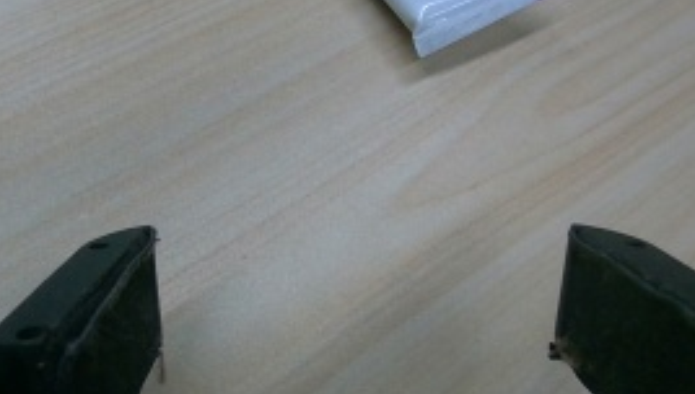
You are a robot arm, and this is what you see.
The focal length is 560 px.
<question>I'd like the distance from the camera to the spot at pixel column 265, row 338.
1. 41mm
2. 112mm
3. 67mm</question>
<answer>2</answer>
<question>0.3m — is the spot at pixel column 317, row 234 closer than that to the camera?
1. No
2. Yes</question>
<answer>2</answer>
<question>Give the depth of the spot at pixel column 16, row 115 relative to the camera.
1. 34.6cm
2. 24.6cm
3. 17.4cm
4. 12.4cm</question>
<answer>4</answer>
